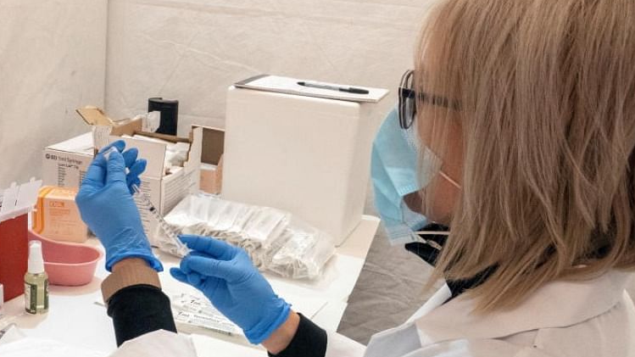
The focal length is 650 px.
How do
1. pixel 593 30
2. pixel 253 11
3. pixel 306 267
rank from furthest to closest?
1. pixel 253 11
2. pixel 306 267
3. pixel 593 30

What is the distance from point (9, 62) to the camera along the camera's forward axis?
5.31 ft

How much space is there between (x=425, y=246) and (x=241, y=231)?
2.30 feet

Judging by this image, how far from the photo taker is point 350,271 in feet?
5.42

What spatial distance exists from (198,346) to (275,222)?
49 cm

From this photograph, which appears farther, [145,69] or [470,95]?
[145,69]

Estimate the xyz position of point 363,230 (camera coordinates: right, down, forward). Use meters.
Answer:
(0.13, 0.16, 1.99)

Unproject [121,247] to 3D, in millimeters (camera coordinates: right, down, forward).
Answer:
(-302, 105, 975)

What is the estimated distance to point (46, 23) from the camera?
1766 millimetres

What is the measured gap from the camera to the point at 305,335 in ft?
3.61

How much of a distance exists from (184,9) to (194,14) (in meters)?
0.04

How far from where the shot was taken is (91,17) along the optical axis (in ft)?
6.63

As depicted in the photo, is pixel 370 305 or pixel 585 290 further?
pixel 370 305

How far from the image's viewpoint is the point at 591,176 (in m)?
0.72

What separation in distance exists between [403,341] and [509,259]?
19 centimetres

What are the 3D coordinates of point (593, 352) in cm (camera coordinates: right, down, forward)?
(28, 18, 70)

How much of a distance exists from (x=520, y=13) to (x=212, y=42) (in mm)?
1556

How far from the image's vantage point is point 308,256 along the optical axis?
1.56 m

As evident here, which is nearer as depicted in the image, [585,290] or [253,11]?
[585,290]

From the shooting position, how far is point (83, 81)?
2.04 m

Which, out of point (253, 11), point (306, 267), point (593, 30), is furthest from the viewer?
point (253, 11)

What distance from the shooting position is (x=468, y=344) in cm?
71

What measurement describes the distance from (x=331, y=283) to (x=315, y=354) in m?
0.48
